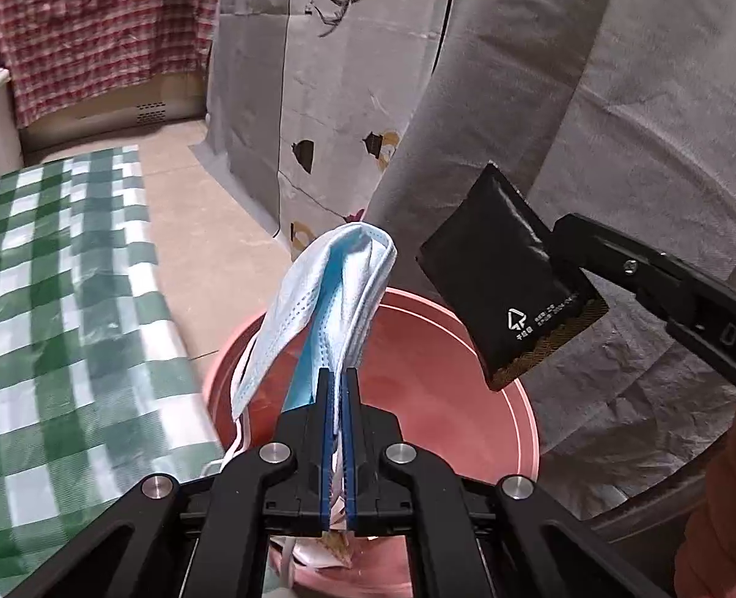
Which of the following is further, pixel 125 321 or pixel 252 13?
pixel 252 13

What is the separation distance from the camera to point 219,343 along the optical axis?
577 millimetres

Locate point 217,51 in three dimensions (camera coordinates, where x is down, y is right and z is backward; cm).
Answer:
(-66.7, -39.3, -79.5)

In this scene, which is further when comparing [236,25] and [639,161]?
[236,25]

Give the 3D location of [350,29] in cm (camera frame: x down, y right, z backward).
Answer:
(-35.0, -1.6, -39.9)

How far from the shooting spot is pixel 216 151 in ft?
3.069

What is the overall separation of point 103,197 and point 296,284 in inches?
11.01

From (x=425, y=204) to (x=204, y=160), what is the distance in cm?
81.1

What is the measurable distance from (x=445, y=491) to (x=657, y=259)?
10.1cm

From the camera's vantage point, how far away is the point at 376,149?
0.467 metres

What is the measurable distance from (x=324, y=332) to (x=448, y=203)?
26.8 cm

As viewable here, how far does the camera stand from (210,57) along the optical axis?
85.4cm

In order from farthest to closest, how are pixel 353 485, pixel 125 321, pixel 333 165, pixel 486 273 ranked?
1. pixel 333 165
2. pixel 125 321
3. pixel 486 273
4. pixel 353 485

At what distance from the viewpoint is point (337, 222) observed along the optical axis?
58.4 centimetres

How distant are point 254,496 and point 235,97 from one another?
90.5cm

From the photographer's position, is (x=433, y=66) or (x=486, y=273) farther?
(x=433, y=66)

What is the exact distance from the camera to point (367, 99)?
1.435ft

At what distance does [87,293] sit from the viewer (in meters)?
0.206

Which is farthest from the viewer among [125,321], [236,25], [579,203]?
[236,25]

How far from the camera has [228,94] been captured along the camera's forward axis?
792mm

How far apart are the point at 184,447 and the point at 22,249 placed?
0.230 m

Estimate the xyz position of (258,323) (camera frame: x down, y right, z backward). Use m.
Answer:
(0.019, -0.083, -0.277)

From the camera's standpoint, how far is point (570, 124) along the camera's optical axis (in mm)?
263
